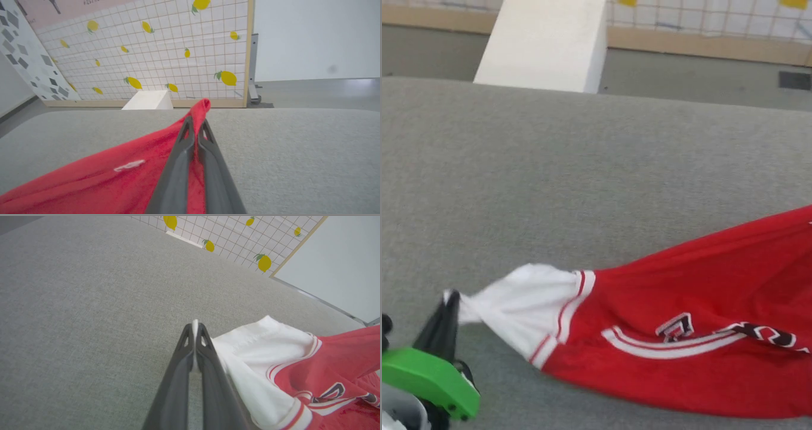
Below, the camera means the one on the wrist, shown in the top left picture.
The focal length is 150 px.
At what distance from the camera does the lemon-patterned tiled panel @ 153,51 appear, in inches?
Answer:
Roughly 31.5 inches from the viewpoint.
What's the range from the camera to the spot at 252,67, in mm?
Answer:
Approximately 895 millimeters.
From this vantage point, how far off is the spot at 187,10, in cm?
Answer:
Roughly 65.1 centimeters from the viewpoint.
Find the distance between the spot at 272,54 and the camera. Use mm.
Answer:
Roughly 847 millimeters.
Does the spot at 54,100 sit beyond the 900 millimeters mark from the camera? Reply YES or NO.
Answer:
YES.
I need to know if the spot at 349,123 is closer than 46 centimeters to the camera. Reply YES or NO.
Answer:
YES.
